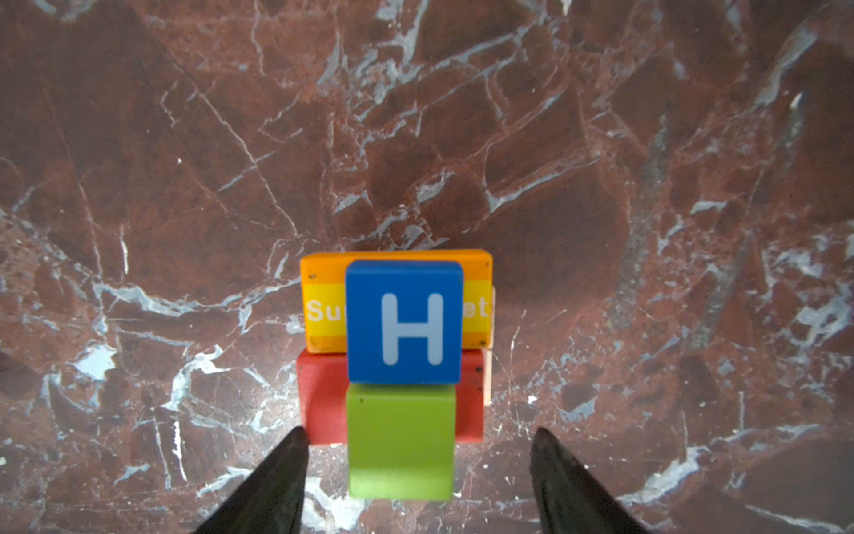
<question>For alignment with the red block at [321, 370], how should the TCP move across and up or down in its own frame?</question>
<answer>left 1.1 in, up 0.7 in</answer>
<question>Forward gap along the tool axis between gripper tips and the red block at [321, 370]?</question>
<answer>0.4 in</answer>
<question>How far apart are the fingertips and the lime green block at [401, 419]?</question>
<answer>0.7 in</answer>
